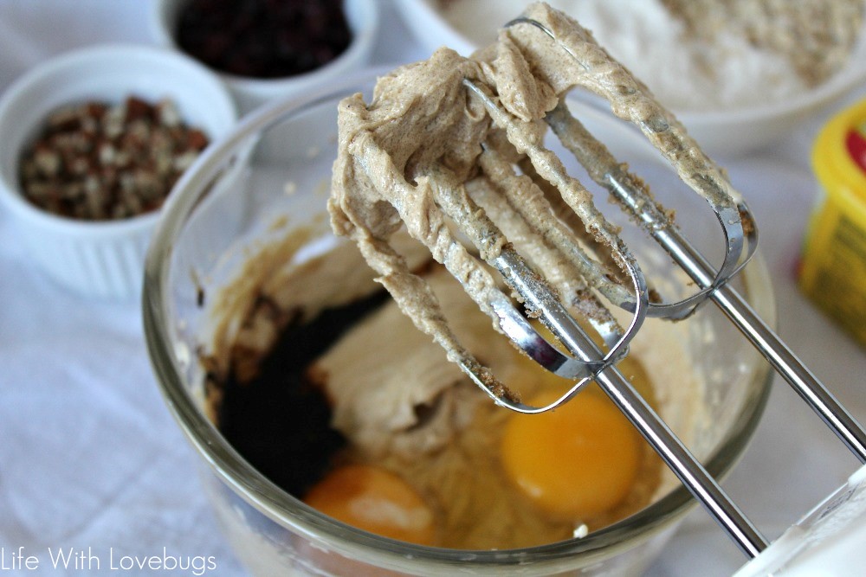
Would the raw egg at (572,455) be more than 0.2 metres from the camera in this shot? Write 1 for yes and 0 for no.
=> 1
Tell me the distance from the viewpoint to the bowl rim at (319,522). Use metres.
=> 0.32
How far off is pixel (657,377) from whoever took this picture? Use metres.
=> 0.41
